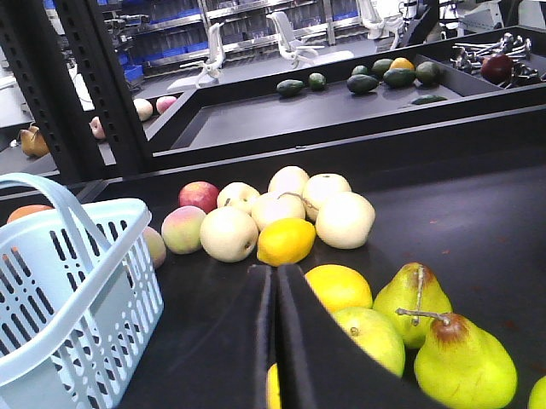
Q1. Give the end-effector-frame move to the basket seen at (x=82, y=302), all three parts. (in m) Answer in JSON. Positive means right and down and forward.
A1. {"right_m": -0.157, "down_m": 0.146, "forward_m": 0.201}

